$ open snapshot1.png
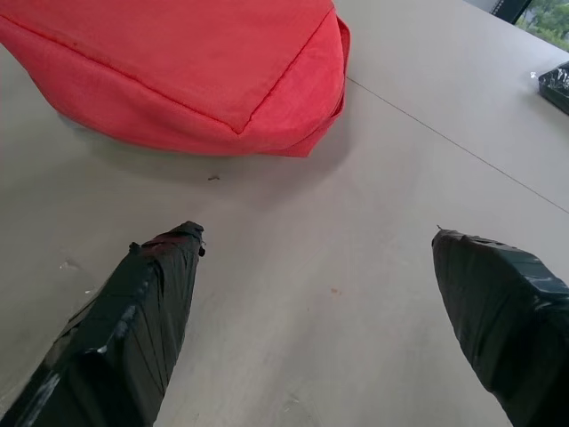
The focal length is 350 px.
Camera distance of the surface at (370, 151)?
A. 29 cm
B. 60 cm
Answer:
A
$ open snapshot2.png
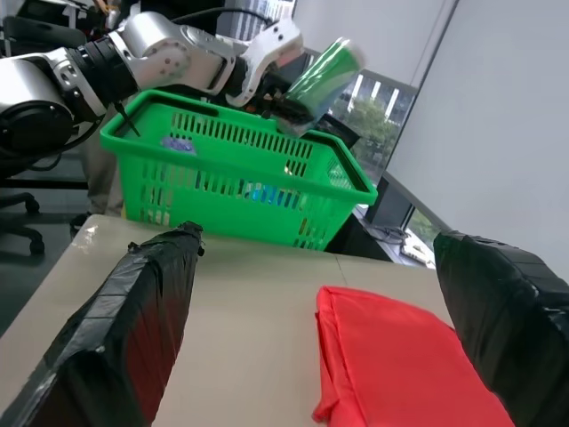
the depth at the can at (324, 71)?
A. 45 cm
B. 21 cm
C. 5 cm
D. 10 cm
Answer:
A
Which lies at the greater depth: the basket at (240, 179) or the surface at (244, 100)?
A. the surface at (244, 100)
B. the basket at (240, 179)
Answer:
B
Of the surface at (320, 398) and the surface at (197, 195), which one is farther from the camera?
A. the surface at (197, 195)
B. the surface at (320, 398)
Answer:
A
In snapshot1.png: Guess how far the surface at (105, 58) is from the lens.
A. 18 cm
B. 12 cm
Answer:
A
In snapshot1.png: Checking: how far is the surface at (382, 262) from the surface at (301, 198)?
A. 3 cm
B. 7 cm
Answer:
B
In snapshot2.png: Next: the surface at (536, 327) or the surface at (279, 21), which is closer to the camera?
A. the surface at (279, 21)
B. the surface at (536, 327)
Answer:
B
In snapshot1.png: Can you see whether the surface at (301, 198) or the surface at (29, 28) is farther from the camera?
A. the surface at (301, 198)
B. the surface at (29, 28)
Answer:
A
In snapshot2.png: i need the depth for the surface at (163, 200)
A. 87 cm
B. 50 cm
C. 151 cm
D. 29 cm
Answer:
B
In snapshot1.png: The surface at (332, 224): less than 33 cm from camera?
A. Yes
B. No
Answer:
A
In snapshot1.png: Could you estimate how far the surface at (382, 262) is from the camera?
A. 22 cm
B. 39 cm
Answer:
A
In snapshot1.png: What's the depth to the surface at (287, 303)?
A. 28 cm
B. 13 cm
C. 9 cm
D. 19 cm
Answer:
D
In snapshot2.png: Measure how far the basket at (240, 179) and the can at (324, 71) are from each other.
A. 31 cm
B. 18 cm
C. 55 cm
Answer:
B
